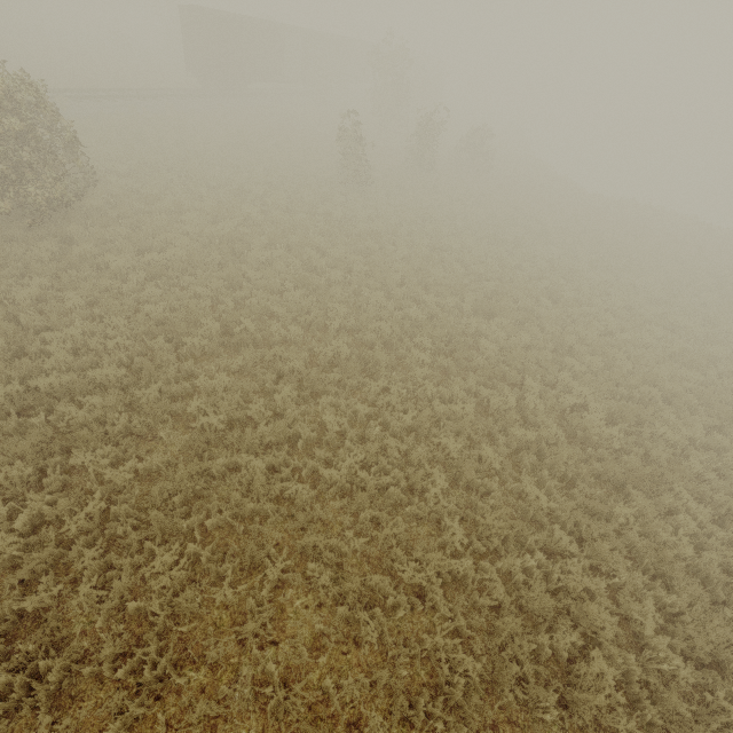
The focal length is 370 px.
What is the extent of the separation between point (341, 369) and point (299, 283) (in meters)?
4.05

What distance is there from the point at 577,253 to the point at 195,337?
758 inches

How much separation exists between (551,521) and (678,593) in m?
2.30

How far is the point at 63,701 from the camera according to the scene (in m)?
4.46

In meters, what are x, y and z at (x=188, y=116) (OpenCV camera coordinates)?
(-11.74, -16.49, 24.16)

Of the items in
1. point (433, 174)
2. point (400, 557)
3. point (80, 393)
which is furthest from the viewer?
point (433, 174)

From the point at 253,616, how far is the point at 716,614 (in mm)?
7446

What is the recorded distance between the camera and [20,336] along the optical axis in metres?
7.93

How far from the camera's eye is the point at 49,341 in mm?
8492

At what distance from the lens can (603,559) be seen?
22.0ft

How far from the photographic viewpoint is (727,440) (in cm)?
971

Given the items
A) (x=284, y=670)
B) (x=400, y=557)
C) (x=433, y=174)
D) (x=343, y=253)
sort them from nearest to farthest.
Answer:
(x=284, y=670) → (x=400, y=557) → (x=343, y=253) → (x=433, y=174)

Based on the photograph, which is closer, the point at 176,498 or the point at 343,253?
the point at 176,498

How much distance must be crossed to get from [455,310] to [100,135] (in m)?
19.9

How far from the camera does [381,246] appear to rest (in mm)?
15414

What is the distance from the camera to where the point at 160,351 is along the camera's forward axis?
8164mm

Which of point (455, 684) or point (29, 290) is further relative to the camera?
point (29, 290)

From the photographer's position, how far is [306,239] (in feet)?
44.5

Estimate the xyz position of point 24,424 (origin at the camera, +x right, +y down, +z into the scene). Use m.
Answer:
(-6.36, 1.08, 6.82)

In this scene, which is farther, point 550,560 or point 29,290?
point 29,290

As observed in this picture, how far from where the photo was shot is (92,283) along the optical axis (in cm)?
965
